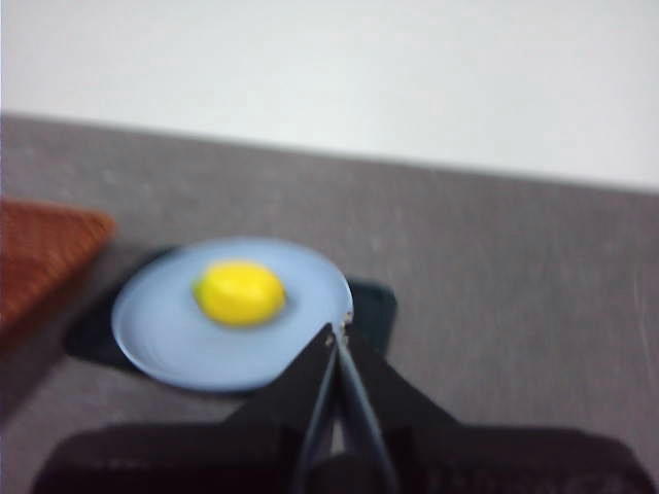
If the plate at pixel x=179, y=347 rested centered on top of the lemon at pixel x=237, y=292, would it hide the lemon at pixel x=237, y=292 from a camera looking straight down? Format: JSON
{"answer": "yes"}
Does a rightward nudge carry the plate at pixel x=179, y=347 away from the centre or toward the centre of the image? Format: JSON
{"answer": "toward the centre"}
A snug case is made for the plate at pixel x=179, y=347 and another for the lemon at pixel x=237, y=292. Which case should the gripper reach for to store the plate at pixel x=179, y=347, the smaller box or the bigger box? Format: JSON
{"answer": "the bigger box"}
